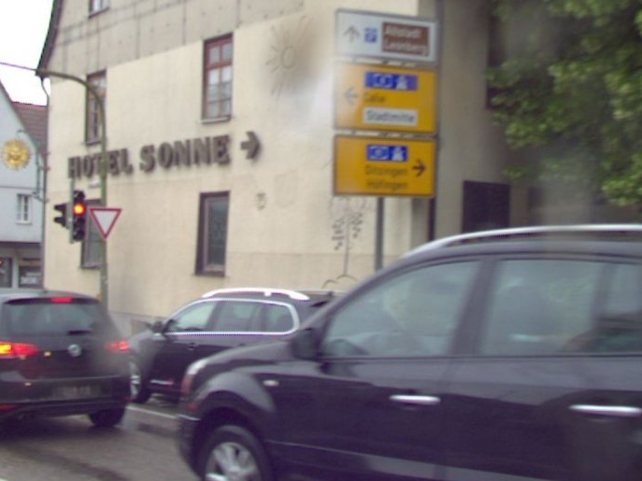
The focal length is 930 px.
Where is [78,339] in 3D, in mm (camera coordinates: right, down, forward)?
(-2365, 933, 8850)

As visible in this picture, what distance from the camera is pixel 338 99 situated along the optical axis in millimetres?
13704

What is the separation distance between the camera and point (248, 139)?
17.7 metres

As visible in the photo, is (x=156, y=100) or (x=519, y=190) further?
(x=156, y=100)

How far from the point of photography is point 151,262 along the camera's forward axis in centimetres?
2026

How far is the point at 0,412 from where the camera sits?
837 cm

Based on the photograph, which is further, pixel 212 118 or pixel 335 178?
pixel 212 118

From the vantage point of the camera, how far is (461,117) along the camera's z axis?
14.4 meters

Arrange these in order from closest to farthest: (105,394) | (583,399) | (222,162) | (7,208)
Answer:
(583,399) → (105,394) → (222,162) → (7,208)

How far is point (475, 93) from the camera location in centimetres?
1567

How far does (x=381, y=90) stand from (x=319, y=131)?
8.35 ft

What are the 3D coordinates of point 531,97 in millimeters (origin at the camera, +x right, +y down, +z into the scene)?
(3097, -2072, 14546)

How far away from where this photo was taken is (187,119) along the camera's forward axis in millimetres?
19409

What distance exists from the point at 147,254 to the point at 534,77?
9.33m

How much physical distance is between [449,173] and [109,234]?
8145 mm

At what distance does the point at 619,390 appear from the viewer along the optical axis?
11.7 ft

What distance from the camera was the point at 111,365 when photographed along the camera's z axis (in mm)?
8883

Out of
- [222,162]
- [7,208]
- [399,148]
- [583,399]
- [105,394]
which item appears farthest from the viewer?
[7,208]

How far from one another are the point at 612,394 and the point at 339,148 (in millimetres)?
10230

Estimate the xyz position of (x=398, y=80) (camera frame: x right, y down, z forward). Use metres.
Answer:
(1.11, -2.30, 14.17)

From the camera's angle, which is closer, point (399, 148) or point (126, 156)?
point (399, 148)

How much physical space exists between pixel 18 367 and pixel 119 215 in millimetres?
12597

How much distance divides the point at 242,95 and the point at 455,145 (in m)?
4.69
